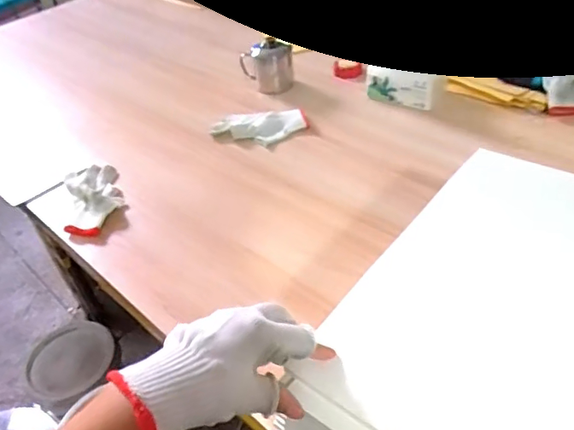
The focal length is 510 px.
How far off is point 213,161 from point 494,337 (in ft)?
2.17

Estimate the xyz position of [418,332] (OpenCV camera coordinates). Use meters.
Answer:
(0.115, 0.103, 0.448)

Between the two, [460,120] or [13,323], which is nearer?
[460,120]

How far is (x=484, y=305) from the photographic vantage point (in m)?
0.47

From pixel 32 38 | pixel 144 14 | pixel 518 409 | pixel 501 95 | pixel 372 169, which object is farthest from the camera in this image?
pixel 144 14

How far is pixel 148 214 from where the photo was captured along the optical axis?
34.61 inches

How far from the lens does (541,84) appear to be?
1.00 m

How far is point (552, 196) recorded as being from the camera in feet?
1.78

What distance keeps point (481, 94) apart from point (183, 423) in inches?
36.26

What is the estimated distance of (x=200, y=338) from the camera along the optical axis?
356 mm

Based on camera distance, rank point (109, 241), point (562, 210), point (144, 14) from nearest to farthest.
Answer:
point (562, 210)
point (109, 241)
point (144, 14)

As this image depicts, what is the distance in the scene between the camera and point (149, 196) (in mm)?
915

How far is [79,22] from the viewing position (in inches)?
60.56

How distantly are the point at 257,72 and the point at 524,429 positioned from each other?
3.034ft

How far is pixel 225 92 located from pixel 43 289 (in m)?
1.18

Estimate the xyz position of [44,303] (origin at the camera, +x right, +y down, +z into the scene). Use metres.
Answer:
(-0.865, 0.316, 1.819)

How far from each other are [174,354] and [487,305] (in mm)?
285

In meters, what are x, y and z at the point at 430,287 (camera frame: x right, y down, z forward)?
(0.133, 0.068, 0.475)

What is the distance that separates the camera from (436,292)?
473 mm

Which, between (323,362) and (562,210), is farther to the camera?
(562,210)

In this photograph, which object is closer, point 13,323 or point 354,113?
point 354,113

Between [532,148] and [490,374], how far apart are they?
2.015 ft

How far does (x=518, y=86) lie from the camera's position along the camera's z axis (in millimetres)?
1024
